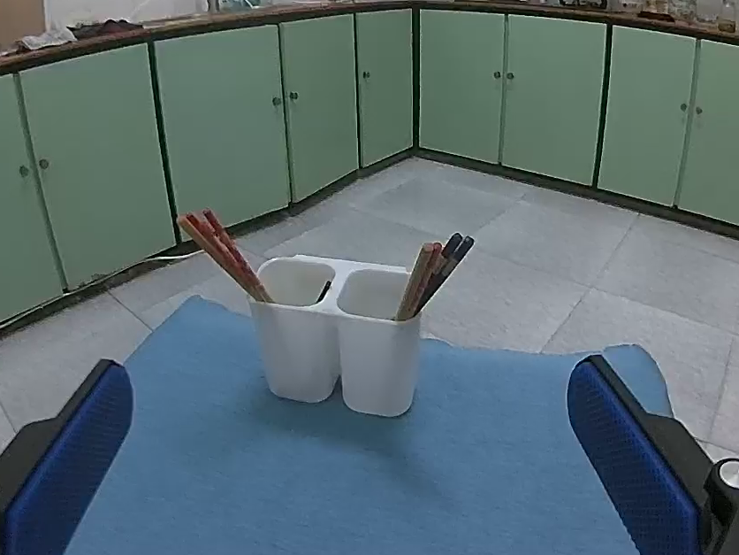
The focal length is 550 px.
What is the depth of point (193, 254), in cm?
182.3
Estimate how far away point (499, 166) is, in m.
2.429
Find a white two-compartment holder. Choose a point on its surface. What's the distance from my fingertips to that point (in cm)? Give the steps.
Where the fingertips would meet: pixel (352, 357), depth ≈ 12.9 cm
White two-compartment holder: pixel (316, 336), depth ≈ 44.6 cm
Forward = object depth − fingertip depth = 44.6 − 12.9 = 31.7 cm
Right of the fingertips ≈ -2.7 cm
Down from the fingertips ≈ 7.2 cm
Straight-line distance = √(forward² + right² + down²) = √(31.7² + (-2.7)² + 7.2²) = 32.6 cm
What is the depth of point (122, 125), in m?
1.509
